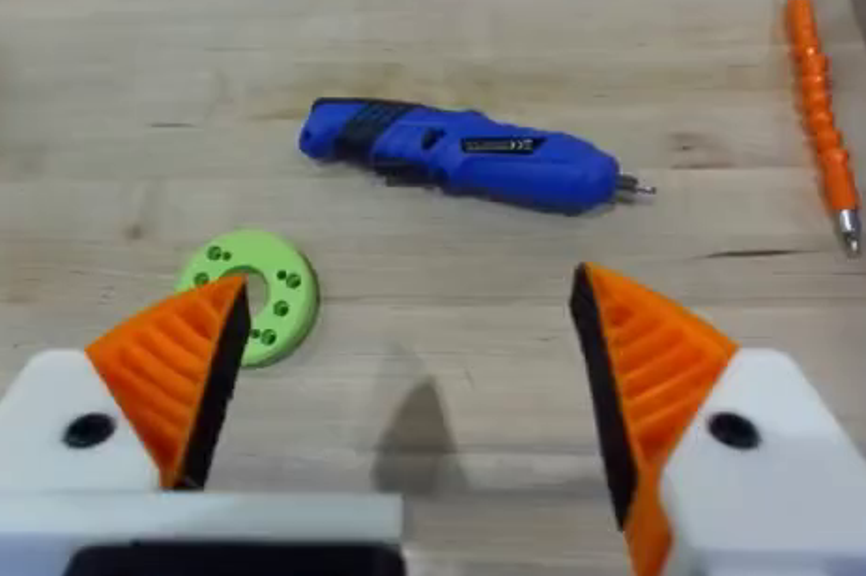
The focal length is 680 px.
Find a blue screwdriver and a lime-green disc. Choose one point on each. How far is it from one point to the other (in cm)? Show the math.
Blue screwdriver: at (502, 161), depth ≈ 41.6 cm
Lime-green disc: at (244, 251), depth ≈ 44.2 cm
Offset in the image plane ≈ 17.2 cm
Depth offset = 44.2 − 41.6 = 2.6 cm
Straight-line distance = √(offset in the image plane² + depth offset²) = √(17.2² + 2.6²) = 17.4 cm
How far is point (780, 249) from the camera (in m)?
0.42
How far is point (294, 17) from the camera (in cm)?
52.5
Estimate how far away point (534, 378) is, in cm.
41.2
